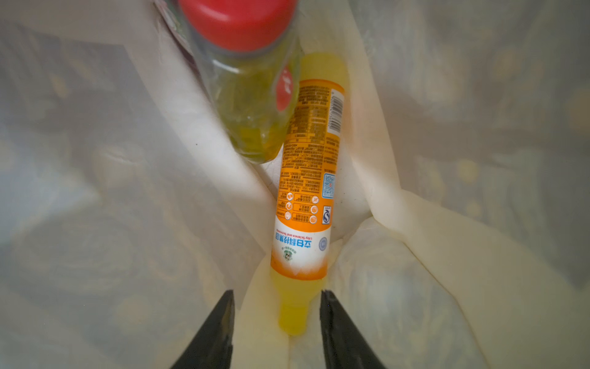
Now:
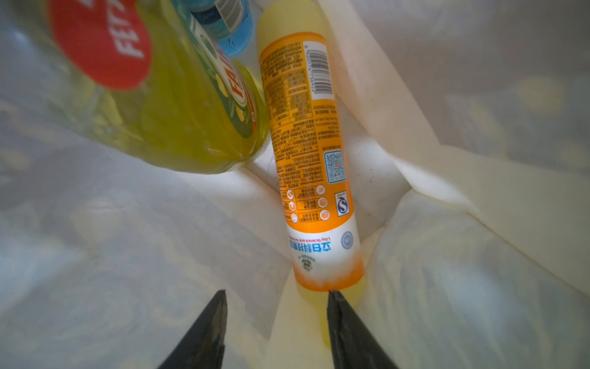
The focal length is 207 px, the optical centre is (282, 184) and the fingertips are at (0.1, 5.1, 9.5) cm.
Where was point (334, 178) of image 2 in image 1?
[326, 194]
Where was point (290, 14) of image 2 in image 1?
[326, 66]
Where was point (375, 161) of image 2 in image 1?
[349, 188]
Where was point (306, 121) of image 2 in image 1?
[319, 145]
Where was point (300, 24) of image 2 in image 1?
[332, 76]
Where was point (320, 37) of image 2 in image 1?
[342, 89]
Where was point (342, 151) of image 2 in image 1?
[335, 176]
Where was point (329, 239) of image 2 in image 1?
[311, 239]
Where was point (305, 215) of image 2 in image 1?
[298, 215]
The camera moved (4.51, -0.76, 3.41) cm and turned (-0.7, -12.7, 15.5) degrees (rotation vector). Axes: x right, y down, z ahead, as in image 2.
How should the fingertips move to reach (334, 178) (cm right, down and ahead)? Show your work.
In image 1: (326, 194)
Lens distortion: small
Corrected for the turn = (326, 194) rotated by (0.7, 12.7, -15.5) degrees = (377, 173)
Parallax in x = 377 − 334 = 43 px
Pixels from centre = 377 − 282 = 95 px
Depth = (focal length × move right − pixels from centre × move ahead) ÷ parallax = (207 × 4.51 − 95 × 3.41) ÷ 43 = (933.57 − 323.95) ÷ 43 = 609.62 ÷ 43 = 14.2 cm
Right of the camera = (x − centre x) × depth ÷ focal length = (334 − 282) × 14.2 ÷ 207 = 3.6 cm
Down from the camera = (y − centre y) × depth ÷ focal length = (178 − 184) × 14.2 ÷ 207 = -0.4 cm
Offset = (right, down, depth) − fingertips = (3.6, -0.4, 14.2) − (0.1, 5.1, 9.5) = (3.5, -5.5, 4.7) cm
Would closing now pinch that exact spot? no
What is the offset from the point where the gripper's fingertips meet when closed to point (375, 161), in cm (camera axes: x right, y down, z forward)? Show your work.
In image 1: (349, 188)
Lens distortion: small
Corrected for the turn = (349, 188) rotated by (0.7, 12.7, -15.5) degrees = (402, 159)
Parallax in x = 402 − 375 = 27 px
Pixels from centre = 402 − 282 = 120 px
Depth = (focal length × move right − pixels from centre × move ahead) ÷ parallax = (207 × 4.51 − 120 × 3.41) ÷ 27 = (933.57 − 409.2) ÷ 27 = 524.37 ÷ 27 = 19.4 cm
Right of the camera ≈ 8.8 cm
Down from the camera ≈ -2.0 cm
Offset = (right, down, depth) − fingertips = (8.8, -2.0, 19.4) − (0.1, 5.1, 9.5) = (8.7, -7.1, 9.9) cm
Would closing now pinch that exact spot? no
